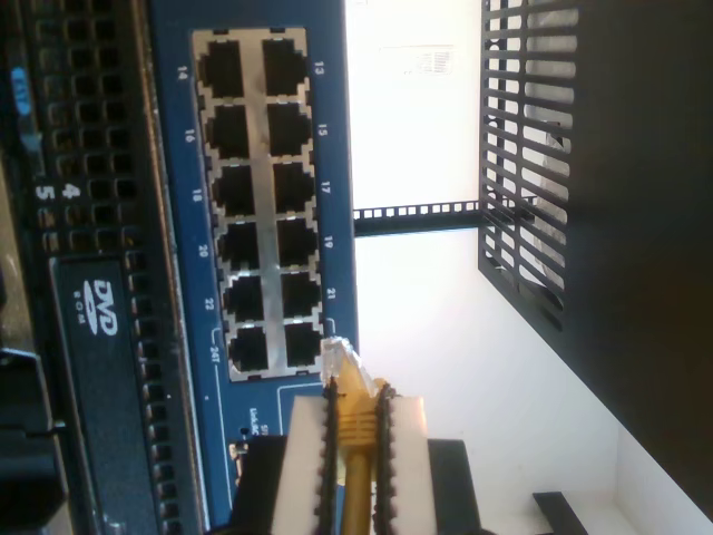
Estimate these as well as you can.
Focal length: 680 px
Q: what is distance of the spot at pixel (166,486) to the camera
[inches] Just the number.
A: 6.9
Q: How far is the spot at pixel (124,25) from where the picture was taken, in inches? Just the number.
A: 5.6
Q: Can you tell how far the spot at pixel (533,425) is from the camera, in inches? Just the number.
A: 107.0
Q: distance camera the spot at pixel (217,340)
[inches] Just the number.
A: 6.9
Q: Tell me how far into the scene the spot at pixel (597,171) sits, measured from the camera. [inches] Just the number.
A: 14.7
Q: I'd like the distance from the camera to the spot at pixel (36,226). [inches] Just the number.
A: 5.9
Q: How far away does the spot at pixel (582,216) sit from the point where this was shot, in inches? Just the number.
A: 15.6
